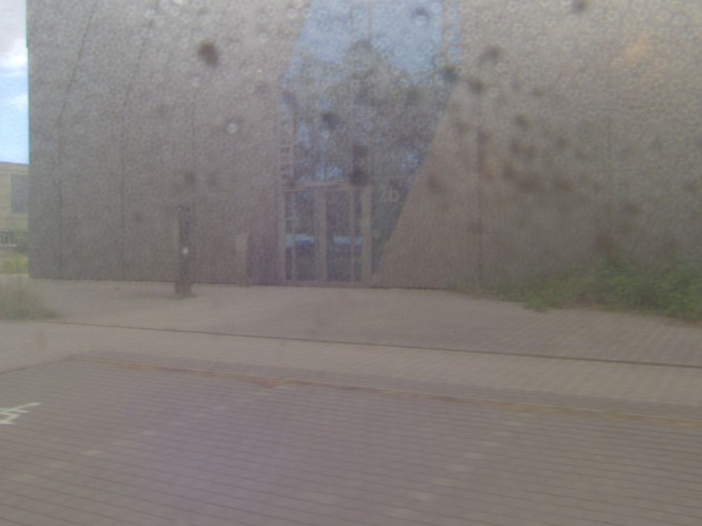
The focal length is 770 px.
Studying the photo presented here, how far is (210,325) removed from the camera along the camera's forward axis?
12762 millimetres

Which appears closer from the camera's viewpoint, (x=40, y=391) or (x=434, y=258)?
(x=40, y=391)

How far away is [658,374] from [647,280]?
17.2 feet

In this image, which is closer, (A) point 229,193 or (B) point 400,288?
(B) point 400,288

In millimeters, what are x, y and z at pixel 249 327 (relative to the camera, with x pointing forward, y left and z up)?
(12511, 1678, -1008)

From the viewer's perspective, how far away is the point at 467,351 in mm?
10023

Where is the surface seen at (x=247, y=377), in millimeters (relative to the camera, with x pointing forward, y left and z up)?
(8501, 1156, -1210)

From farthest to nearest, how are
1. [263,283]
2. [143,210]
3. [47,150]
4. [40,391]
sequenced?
[47,150] > [143,210] > [263,283] > [40,391]

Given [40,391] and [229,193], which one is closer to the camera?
[40,391]

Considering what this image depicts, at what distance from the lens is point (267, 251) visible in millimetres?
20310

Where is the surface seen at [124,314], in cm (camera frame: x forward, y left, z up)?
(1463, 436, -94)

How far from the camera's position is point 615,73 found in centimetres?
1622

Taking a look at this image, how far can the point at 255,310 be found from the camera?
15004 millimetres

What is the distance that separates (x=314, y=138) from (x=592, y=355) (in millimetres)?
37259

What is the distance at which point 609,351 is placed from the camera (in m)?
9.85

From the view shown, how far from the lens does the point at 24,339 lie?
11.4 m

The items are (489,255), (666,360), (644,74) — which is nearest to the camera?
(666,360)

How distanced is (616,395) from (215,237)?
15023mm

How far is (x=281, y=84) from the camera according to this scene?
65.6 feet

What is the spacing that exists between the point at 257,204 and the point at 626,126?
30.2 ft

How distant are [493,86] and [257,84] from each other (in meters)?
6.44

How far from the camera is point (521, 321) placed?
12652mm

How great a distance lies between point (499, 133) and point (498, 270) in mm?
2938
